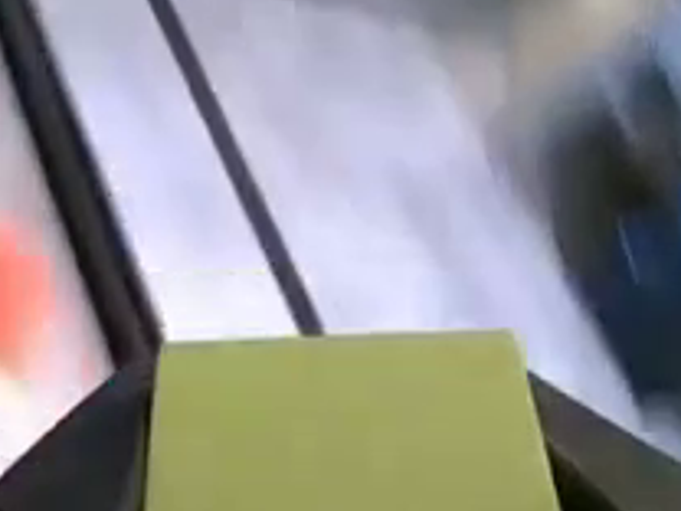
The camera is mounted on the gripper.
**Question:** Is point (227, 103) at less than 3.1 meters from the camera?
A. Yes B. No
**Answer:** A

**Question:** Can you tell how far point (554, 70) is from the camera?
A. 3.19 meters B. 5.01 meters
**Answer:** A

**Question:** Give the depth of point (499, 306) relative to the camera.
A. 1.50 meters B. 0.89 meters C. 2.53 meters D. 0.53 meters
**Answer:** C

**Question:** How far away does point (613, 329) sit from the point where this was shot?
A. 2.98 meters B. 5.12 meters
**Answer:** A

